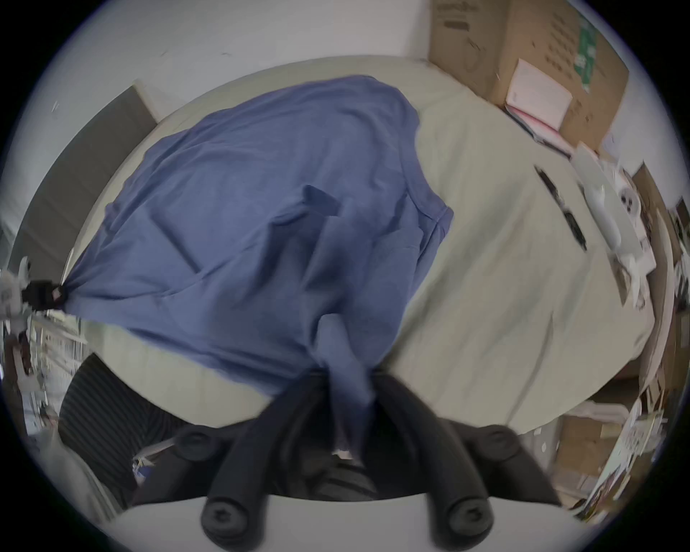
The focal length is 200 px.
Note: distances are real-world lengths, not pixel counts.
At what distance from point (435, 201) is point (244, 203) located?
7.30 inches

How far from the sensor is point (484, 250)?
0.479ft

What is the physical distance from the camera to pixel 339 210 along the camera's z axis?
166 millimetres

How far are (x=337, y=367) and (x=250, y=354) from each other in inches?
3.38

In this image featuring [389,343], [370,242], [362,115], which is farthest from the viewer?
[362,115]

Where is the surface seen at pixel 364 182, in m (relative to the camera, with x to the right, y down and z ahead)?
(0.018, -0.086, 0.175)

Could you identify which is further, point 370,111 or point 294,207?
point 370,111

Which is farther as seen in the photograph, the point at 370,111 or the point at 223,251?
the point at 370,111

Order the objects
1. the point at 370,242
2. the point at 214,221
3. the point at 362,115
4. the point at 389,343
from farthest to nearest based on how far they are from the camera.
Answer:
the point at 362,115 → the point at 214,221 → the point at 370,242 → the point at 389,343

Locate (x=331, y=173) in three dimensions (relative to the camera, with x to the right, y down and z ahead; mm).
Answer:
(-13, -100, 182)

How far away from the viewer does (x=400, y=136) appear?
200 millimetres

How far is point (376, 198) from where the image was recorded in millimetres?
168

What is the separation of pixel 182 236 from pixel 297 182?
150 mm

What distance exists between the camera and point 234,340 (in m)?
0.14

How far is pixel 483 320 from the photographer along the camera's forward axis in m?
0.13

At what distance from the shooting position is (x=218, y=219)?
0.603ft

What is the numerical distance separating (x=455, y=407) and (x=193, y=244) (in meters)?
0.28

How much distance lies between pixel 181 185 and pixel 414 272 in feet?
1.03

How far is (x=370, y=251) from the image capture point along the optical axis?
15.5 centimetres

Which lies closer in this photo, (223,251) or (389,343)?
(389,343)

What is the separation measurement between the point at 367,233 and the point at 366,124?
16.0 cm

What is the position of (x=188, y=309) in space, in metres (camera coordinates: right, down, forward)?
(-0.146, 0.031, 0.153)

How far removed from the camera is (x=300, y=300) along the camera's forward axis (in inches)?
5.74
